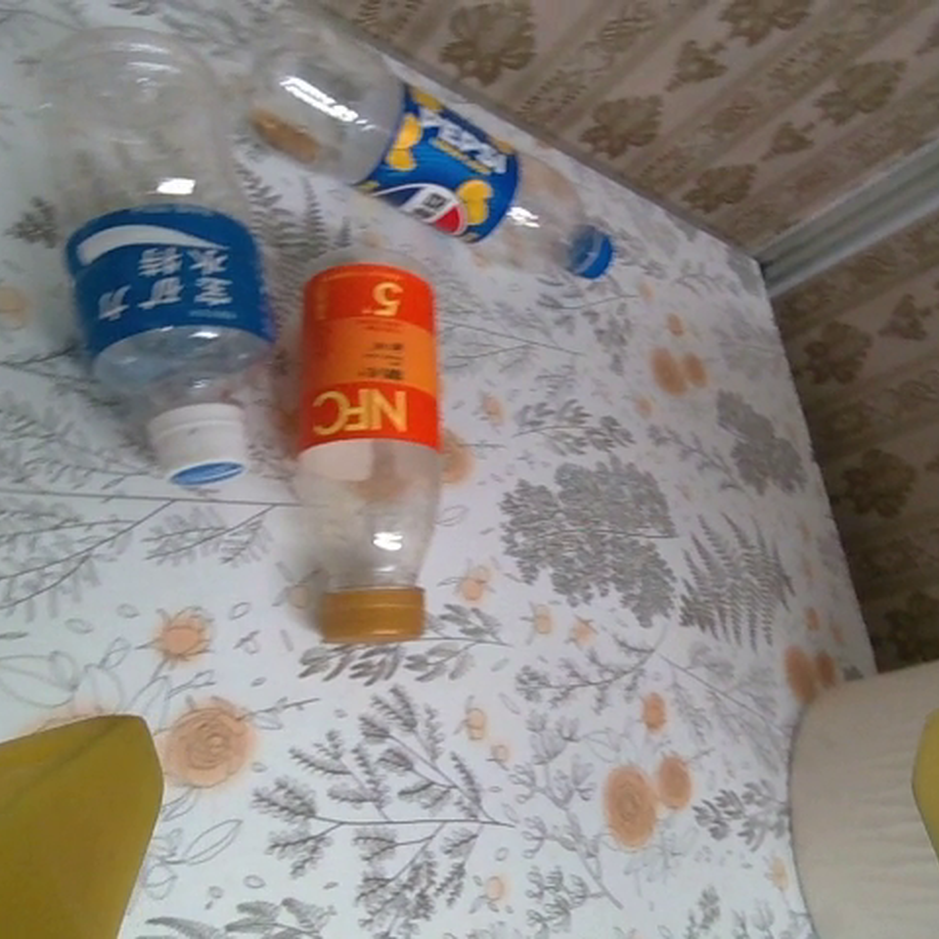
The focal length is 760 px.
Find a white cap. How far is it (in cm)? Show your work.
Position in the image: (194, 439)
Edges: (155, 452), (245, 437)
Size in pixels = √((245 - 155)² + (452 - 437)²) = 91 px
Real size ≈ 2.9 cm
Depth = focal length · real size / size in pixels = 760 · 2.9 / 91 = 24.2 cm
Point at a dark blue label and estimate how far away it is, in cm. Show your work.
Position in the image: (447, 175)
Edges: (420, 220), (468, 124)
Size in pixels = √((468 - 420)² + (220 - 124)²) = 107 px
Real size ≈ 5.4 cm
Depth = focal length · real size / size in pixels = 760 · 5.4 / 107 = 38.4 cm
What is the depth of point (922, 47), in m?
0.579
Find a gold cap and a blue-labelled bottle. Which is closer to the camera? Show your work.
Gold cap: pixel (382, 615), depth ≈ 28.1 cm
Blue-labelled bottle: pixel (165, 265), depth ≈ 24.7 cm
Compare the depths: 24.7 < 28.1
Closer: blue-labelled bottle
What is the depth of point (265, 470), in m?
0.314
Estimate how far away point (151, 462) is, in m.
0.283
